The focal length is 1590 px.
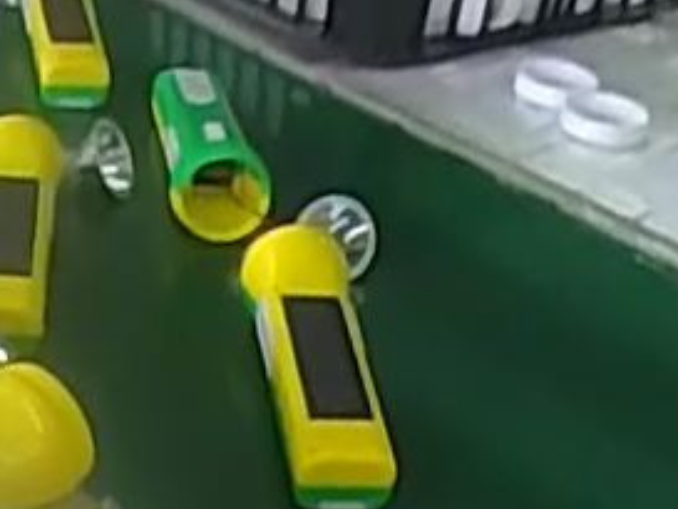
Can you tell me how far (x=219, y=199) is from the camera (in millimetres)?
869

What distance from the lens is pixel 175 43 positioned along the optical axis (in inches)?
45.41

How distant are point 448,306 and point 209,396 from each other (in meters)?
0.155

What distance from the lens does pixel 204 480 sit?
0.820 m

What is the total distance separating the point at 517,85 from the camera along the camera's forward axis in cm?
108.0

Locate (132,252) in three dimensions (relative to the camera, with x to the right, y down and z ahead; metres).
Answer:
(-0.118, -0.002, 0.910)

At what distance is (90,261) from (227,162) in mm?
110

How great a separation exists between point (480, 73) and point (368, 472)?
51.0 centimetres

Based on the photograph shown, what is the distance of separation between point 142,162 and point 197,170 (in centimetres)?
4.5

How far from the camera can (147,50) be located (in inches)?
46.12

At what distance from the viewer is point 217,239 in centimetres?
87.2

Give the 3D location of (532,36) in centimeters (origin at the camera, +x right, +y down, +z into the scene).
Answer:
(14.0, -15.9, 120.3)

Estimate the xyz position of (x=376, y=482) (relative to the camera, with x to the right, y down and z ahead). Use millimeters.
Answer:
(15, 95, 658)

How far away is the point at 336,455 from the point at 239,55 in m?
0.552

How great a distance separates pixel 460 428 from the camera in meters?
0.840

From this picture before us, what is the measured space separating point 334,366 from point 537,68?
17.94 inches

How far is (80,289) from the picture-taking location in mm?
923

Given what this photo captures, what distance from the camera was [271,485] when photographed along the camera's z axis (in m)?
0.795
